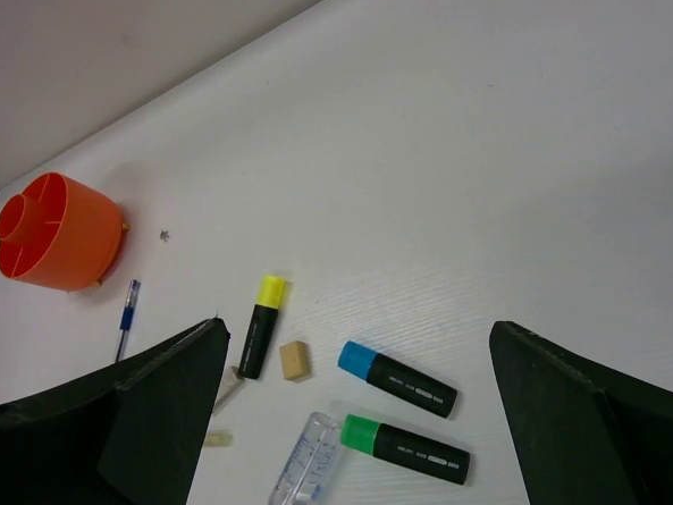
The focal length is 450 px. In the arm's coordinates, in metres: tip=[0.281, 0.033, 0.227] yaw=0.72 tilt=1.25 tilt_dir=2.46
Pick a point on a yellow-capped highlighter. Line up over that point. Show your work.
Yellow-capped highlighter: pixel (265, 314)
Where the gripper would land: (497, 386)
Offset right in the picture: about -0.215 m
Offset up in the picture: about 0.078 m
Picture right, in the arm's axes = (cos(yaw), sin(yaw)) = (cos(0.72), sin(0.72)) = (0.752, 0.659)
Picture up, in the arm's axes = (-sin(yaw), cos(yaw)) = (-0.659, 0.752)
Move = offset right * picture right + offset up * picture up = -0.215 * (0.752, 0.659) + 0.078 * (-0.659, 0.752) = (-0.213, -0.083) m
Target = tip + move = (0.281, 0.033) + (-0.213, -0.083) = (0.068, -0.050) m
Distance to move = sqrt((-0.213)^2 + (-0.083)^2) = 0.229 m
Lined up already (within 0.02 m)? 0.229 >= 0.02, so no
